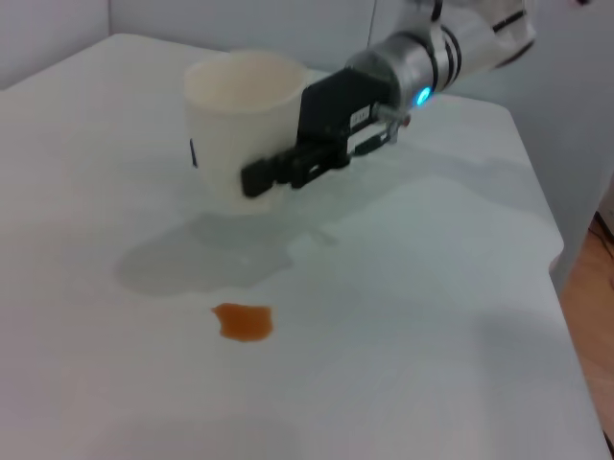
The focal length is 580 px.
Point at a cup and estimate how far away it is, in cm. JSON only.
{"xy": [226, 125], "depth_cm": 32.3}
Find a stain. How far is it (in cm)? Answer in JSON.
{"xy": [246, 323], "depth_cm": 37.7}
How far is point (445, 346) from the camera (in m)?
0.39
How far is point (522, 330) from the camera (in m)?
0.41
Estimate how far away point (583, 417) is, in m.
0.35
